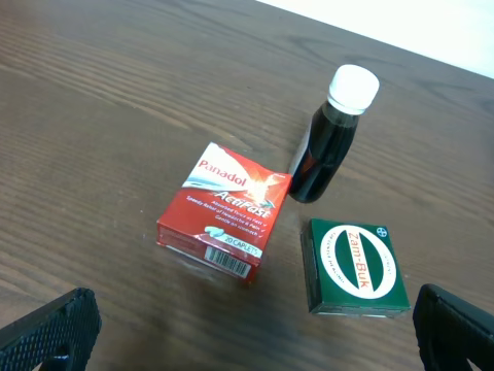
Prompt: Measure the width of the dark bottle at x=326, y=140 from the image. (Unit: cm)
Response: about 3.2cm

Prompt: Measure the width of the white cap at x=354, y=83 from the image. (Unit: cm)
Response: about 3.0cm

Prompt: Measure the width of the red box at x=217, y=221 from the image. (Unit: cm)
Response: about 6.9cm

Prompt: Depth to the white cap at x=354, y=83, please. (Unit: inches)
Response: about 8.6in

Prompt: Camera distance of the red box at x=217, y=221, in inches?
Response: about 8.8in

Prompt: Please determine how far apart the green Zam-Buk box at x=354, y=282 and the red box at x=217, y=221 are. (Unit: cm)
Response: about 10.0cm

